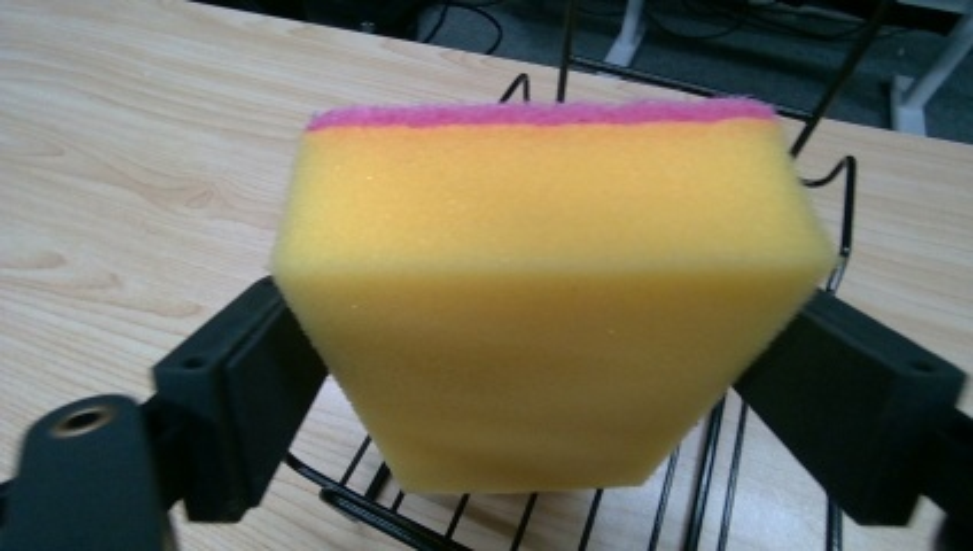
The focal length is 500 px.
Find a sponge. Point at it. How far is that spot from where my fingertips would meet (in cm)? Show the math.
Where the fingertips would meet: at (525, 304), depth ≈ 11.2 cm
Sponge: at (549, 260), depth ≈ 5.2 cm
Forward = object depth - fingertip depth = 5.2 - 11.2 = -6.0 cm
Right of the fingertips ≈ -0.2 cm
Down from the fingertips ≈ -0.8 cm
Straight-line distance = sqrt(forward^2 + right^2 + down^2) = sqrt((-6.0)^2 + (-0.2)^2 + (-0.8)^2) = 6.1 cm
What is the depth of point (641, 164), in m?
0.055
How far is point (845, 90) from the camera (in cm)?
139.1
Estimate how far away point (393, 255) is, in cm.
5.9
